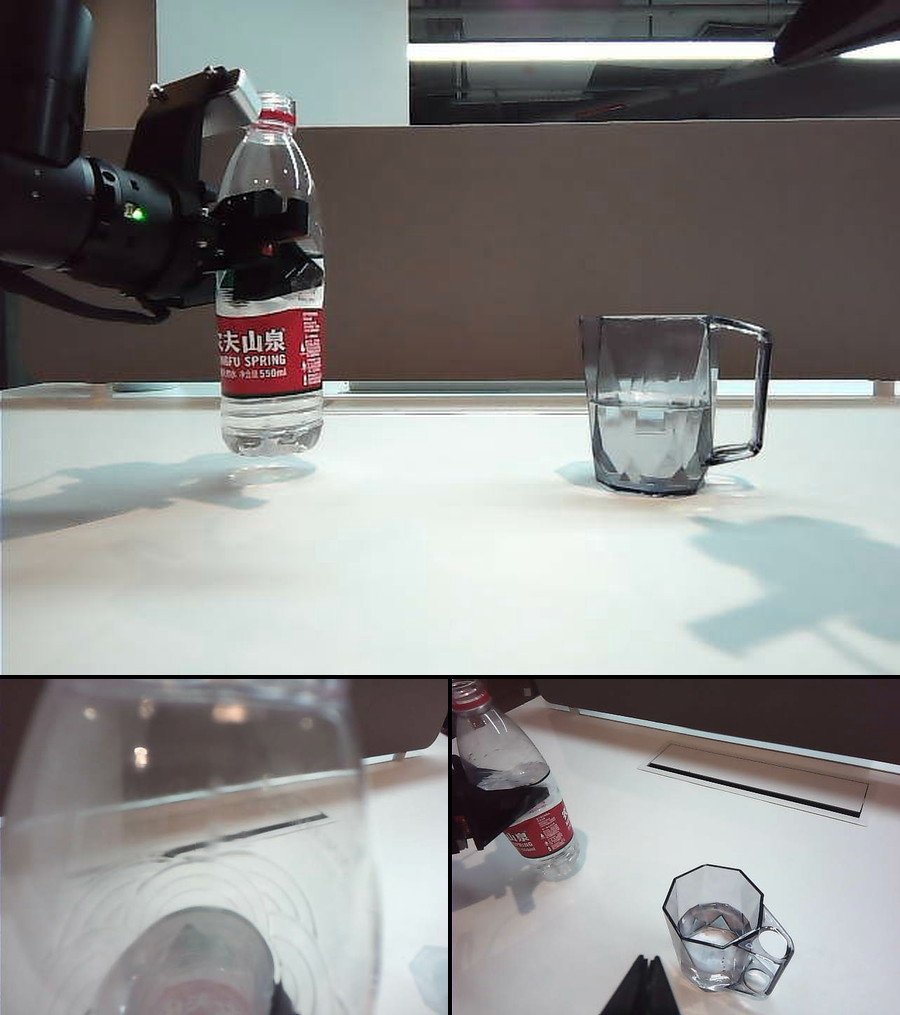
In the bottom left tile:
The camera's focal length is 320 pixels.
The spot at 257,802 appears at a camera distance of 52 centimetres.
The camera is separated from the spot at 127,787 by 47 centimetres.
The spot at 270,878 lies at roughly 36 centimetres from the camera.
